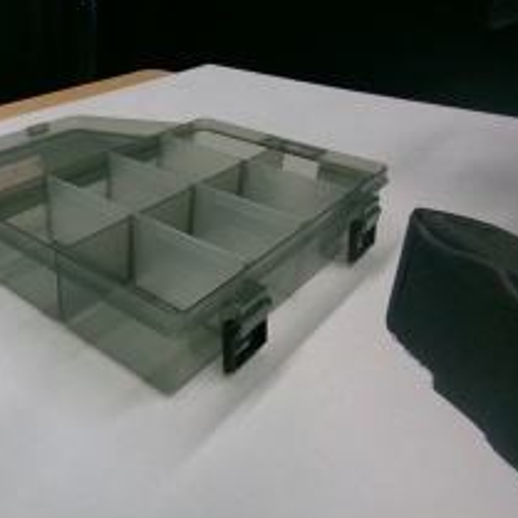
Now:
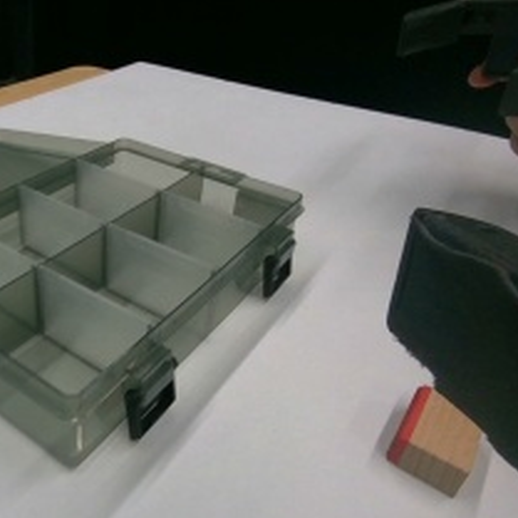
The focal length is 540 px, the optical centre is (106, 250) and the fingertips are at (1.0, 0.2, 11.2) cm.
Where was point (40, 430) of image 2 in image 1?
[138, 361]
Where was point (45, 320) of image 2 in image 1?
[137, 269]
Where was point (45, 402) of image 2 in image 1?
[152, 322]
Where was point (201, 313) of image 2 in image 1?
[292, 263]
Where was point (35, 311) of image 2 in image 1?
[129, 258]
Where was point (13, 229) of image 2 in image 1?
[102, 191]
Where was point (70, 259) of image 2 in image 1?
[161, 213]
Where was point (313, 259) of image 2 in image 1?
[395, 231]
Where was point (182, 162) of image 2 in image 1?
[263, 139]
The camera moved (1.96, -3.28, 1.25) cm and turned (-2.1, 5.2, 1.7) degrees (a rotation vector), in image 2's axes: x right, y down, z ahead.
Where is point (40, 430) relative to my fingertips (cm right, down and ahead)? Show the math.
In image 1: (138, 361)
Lens distortion: small
Without the rotation = (138, 361) rotated by (2.1, -5.2, -1.7) degrees = (92, 340)
Disparity in y = 340 - 430 = -90 px
Pixels from centre = 340 - 250 = 90 px
Depth = (focal length * move down - pixels from centre * move ahead) / disparity = (540 * (-3.28) - 90 * 1.25) / (-90) = (-1771.2 - 112.5) / (-90) = -1883.7 / (-90) = 20.9 cm
Right of the camera = (x - centre x) * depth / focal length = (40 - 106) * 20.9 / 540 = -2.6 cm
Down from the camera = (y - centre y) * depth / focal length = (430 - 250) * 20.9 / 540 = 7.0 cm
From the fingertips = (right, down, depth) - fingertips = (-2.6, 7.0, 20.9) - (1.0, 0.2, 11.2) = (-3.6, 6.8, 9.7) cm
Would closing now pinch that exact spot? no
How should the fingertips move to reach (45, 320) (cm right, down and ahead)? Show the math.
In image 1: (137, 269)
Lens distortion: small
Without the rotation = (137, 269) rotated by (2.1, -5.2, -1.7) degrees = (88, 249)
Disparity in y = 249 - 320 = -71 px
Pixels from centre = 249 - 250 = -1 px
Depth = (focal length * move down - pixels from centre * move ahead) / disparity = (540 * (-3.28) - (-1) * 1.25) / (-71) = (-1771.2 - (-1.25)) / (-71) = -1769.95 / (-71) = 24.9 cm
Right of the camera = (x - centre x) * depth / focal length = (45 - 106) * 24.9 / 540 = -2.8 cm
Down from the camera = (y - centre y) * depth / focal length = (320 - 250) * 24.9 / 540 = 3.2 cm
From the fingertips = (right, down, depth) - fingertips = (-2.8, 3.2, 24.9) - (1.0, 0.2, 11.2) = (-3.8, 3.0, 13.7) cm
Would closing now pinch that exact spot? no
